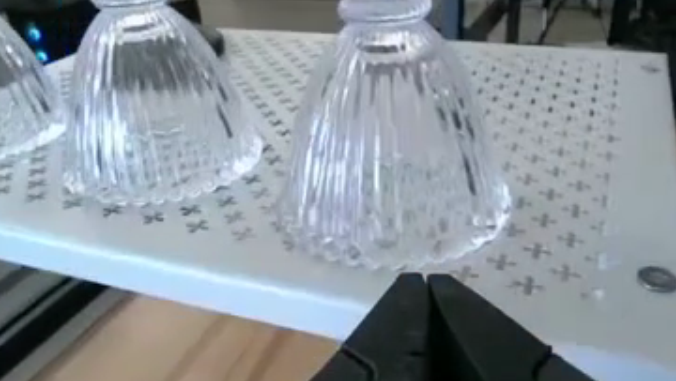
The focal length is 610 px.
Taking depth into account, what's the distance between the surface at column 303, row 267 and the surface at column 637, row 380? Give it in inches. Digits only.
3.4
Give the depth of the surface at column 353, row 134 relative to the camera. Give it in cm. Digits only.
16.7
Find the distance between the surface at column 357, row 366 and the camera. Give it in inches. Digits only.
2.8
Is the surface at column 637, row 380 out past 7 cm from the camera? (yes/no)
Yes.
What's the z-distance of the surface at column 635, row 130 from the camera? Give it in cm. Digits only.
23.3
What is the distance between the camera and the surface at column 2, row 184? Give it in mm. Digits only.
227
